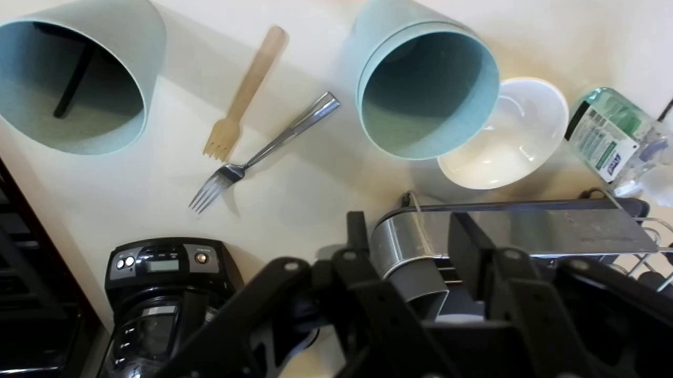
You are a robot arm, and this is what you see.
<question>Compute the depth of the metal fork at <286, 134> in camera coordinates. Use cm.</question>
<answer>It's 41.4 cm away.</answer>
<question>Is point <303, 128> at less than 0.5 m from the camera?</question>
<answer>yes</answer>
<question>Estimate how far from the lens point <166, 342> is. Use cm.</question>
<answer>Its depth is about 44.9 cm.</answer>
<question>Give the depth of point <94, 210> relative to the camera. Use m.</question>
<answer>Around 0.459 m.</answer>
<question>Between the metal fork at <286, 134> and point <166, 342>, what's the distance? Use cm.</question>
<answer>approx 28.0 cm</answer>
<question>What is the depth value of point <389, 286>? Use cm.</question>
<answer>That's 10.2 cm.</answer>
